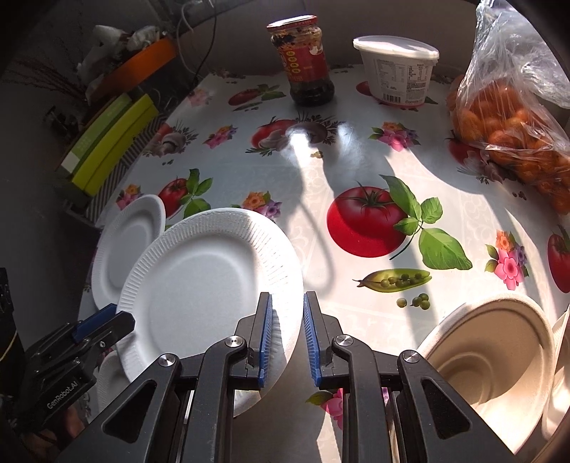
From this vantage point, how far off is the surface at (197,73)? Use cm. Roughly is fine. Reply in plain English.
From where the picture was taken, the surface at (197,73) is about 44 cm away.
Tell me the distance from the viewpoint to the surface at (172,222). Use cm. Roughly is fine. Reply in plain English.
The camera depth at the surface at (172,222) is 24 cm.
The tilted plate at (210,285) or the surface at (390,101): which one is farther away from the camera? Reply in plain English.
For the tilted plate at (210,285) versus the surface at (390,101), the deeper object is the surface at (390,101).
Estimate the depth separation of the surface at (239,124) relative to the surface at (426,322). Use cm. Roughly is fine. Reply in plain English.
The depth of the surface at (239,124) exceeds that of the surface at (426,322) by 18 cm.
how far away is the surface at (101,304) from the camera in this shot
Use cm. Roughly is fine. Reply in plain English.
The surface at (101,304) appears at a camera distance of 20 cm.
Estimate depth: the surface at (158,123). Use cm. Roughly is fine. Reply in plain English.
Along the camera's viewing axis, the surface at (158,123) is 43 cm out.
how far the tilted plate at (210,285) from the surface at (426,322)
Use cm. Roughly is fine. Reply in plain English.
The distance from the tilted plate at (210,285) to the surface at (426,322) is 16 cm.
